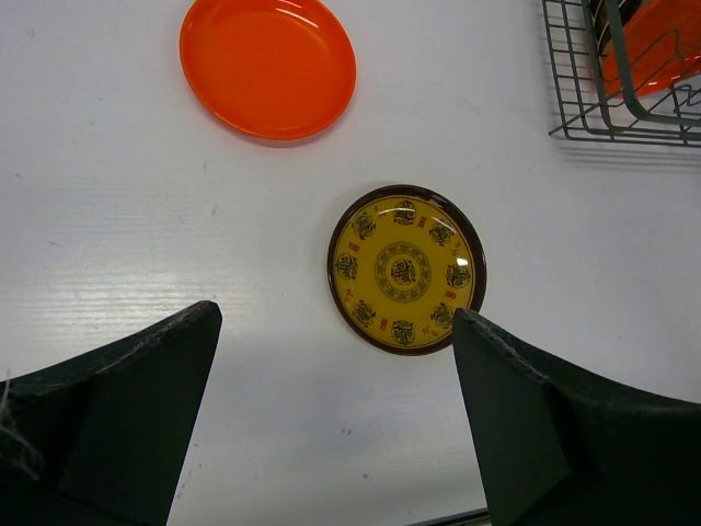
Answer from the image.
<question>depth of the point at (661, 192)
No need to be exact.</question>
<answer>50 cm</answer>
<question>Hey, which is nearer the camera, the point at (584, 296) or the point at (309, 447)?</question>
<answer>the point at (309, 447)</answer>
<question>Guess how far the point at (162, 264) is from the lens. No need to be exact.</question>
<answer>33 cm</answer>
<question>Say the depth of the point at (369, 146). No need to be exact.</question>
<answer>40 cm</answer>
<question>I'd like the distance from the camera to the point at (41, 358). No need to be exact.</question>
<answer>30 cm</answer>
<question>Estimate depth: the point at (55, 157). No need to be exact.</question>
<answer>32 cm</answer>
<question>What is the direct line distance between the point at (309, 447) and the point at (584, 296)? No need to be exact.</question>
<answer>32 cm</answer>
